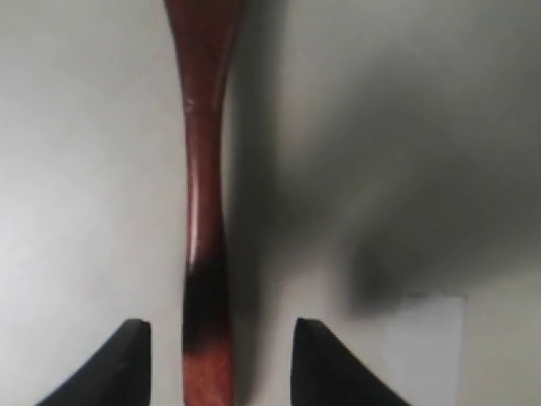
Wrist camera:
[request] In the wrist cam, what up/down offset separates the end effector's pointing axis from the reddish-brown wooden spoon? Use a full sentence.
[reply] To line the gripper up with the reddish-brown wooden spoon in its own frame, it must move 0.074 meters up.
[request] Which side of the fingers is the reddish-brown wooden spoon on, and how far over? Use a full sentence.
[reply] In the left-right direction, the reddish-brown wooden spoon is displaced from the claw by 0.004 meters left.
